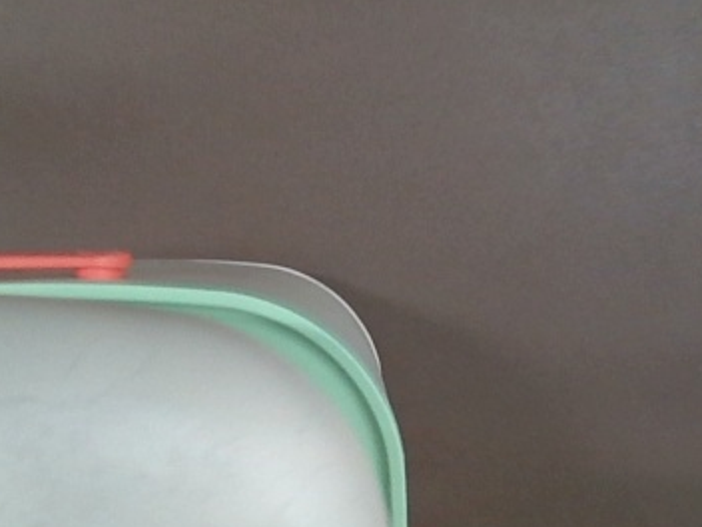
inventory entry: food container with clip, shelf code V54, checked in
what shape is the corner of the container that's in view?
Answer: the corner is rounded.
distance camera pixel (x=194, y=246)
Roughly is fine.
Answer: About 37 centimetres.
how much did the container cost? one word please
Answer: unknown
how far between pixel (x=587, y=34) and the cream lid at (x=62, y=454)
Roughly is fine.
Answer: About 29 centimetres.
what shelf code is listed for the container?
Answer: shelf code V54
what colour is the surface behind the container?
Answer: it's a dark greyish brown.
